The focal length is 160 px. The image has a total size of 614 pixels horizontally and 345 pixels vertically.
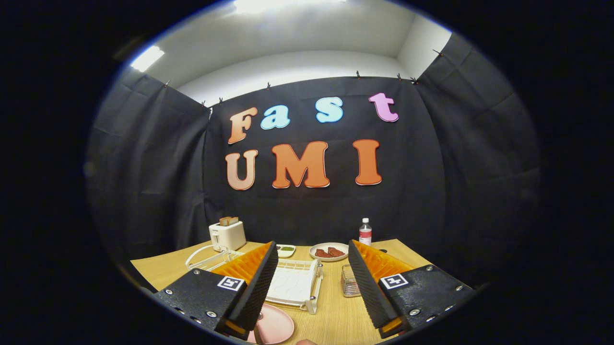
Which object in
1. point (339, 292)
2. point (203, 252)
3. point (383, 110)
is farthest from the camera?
point (383, 110)

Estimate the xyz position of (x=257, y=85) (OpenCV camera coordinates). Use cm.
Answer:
(-49.5, -99.1, 114.0)

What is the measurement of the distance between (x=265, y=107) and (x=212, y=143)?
54.2 centimetres

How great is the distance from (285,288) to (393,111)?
1171 mm

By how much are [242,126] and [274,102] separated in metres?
0.308

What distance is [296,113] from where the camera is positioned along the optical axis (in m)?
0.952

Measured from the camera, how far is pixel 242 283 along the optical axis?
0.061 m

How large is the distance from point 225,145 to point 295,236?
2.895 ft

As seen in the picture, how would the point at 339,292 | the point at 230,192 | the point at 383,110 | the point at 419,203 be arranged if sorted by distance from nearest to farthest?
the point at 339,292 < the point at 419,203 < the point at 383,110 < the point at 230,192

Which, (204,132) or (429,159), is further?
(204,132)

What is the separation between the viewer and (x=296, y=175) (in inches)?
35.12

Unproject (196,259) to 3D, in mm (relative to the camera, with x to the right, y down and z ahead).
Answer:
(-504, 409, 462)

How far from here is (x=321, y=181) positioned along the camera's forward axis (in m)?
0.862

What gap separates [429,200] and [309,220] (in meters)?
0.725

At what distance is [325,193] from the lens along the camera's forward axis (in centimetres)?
85.2

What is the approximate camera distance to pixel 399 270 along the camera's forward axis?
2.88 inches

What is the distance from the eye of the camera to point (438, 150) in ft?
2.421

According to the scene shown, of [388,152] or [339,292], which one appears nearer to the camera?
[339,292]

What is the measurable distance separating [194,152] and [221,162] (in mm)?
298

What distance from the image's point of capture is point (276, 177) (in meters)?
0.918

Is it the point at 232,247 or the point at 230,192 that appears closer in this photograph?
the point at 232,247

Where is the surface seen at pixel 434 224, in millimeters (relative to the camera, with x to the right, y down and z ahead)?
(757, 321, 701)

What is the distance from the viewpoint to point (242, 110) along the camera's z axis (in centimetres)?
105.0
